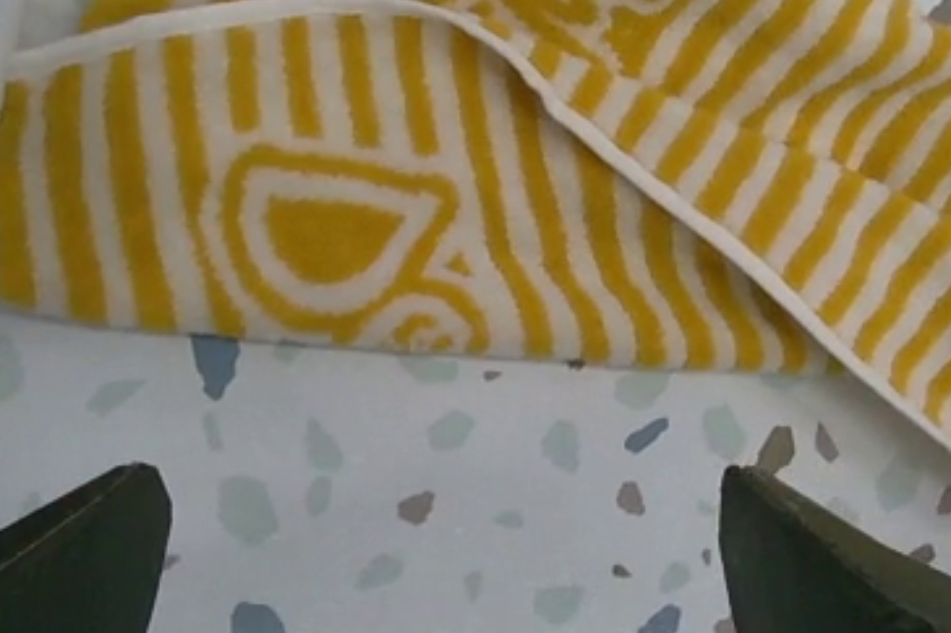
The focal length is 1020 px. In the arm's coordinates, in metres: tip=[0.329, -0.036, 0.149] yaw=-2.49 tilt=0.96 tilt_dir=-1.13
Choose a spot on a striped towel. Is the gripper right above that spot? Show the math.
Striped towel: at (497, 53)
Where the gripper would land: (312, 446)
Gap right in the picture ≈ 0.047 m
Gap up in the picture ≈ 0.110 m
Picture right, in the arm's axes = (cos(yaw), sin(yaw)) = (cos(-2.49), sin(-2.49)) = (-0.795, -0.606)
Picture up, in the arm's axes = (-sin(yaw), cos(yaw)) = (0.606, -0.795)
Move = gap right × picture right + gap up × picture up = 0.047 × (-0.795, -0.606) + 0.110 × (0.606, -0.795) = (0.029, -0.116) m
Target = tip + move = (0.329, -0.036) + (0.029, -0.116) = (0.358, -0.152) m
Length of the move = √(0.029² + (-0.116)²) = 0.120 m
Lined up (within 0.02 m)? 0.120 ≥ 0.02, so no
